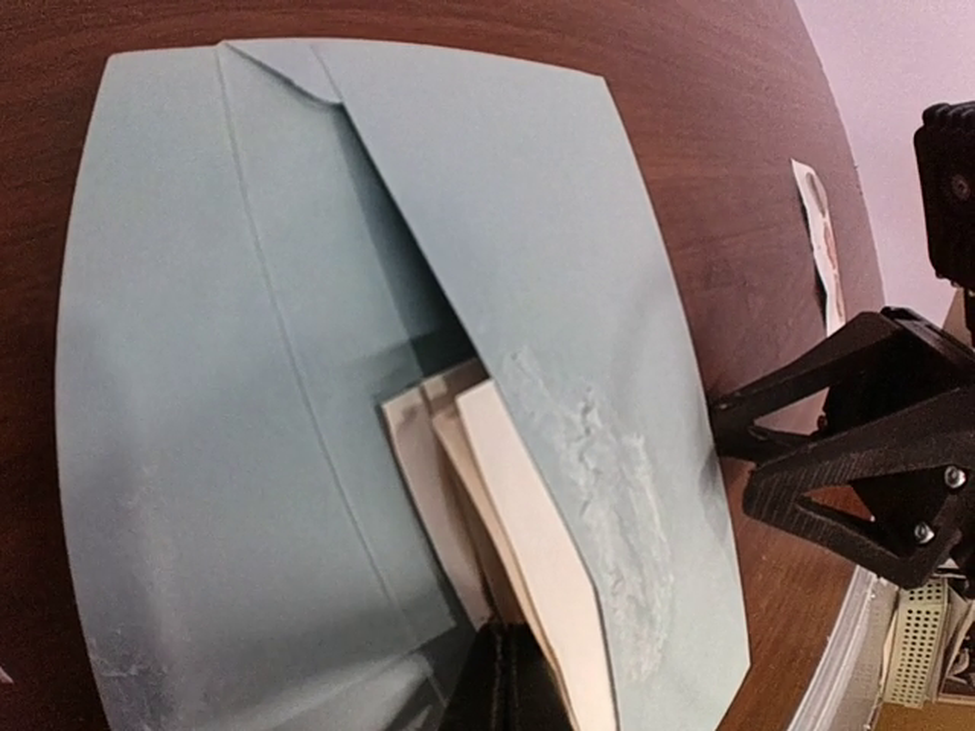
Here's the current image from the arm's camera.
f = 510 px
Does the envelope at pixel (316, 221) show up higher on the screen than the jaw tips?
Yes

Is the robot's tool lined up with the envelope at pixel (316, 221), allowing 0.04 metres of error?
No

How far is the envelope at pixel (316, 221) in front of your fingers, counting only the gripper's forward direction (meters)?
0.016 metres

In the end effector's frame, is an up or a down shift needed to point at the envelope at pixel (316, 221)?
Up

